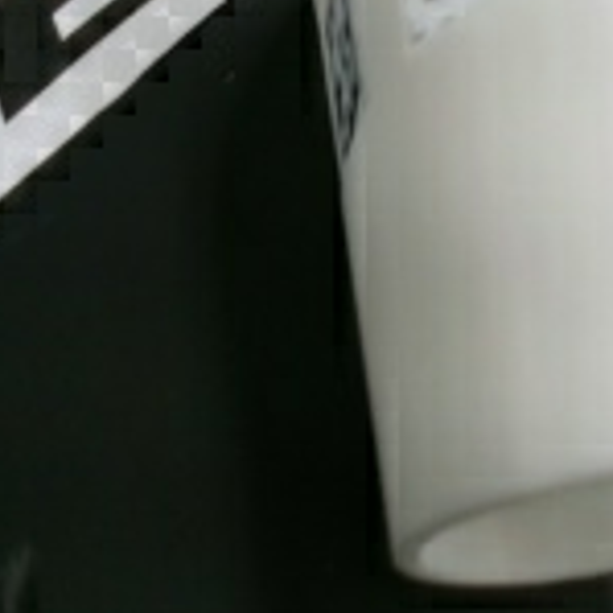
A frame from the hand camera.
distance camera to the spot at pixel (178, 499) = 5.3 inches.
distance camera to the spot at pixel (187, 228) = 6.0 inches.
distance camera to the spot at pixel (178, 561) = 5.2 inches.
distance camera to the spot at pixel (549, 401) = 3.4 inches.
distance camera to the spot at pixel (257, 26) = 6.7 inches.
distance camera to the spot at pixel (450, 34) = 3.8 inches.
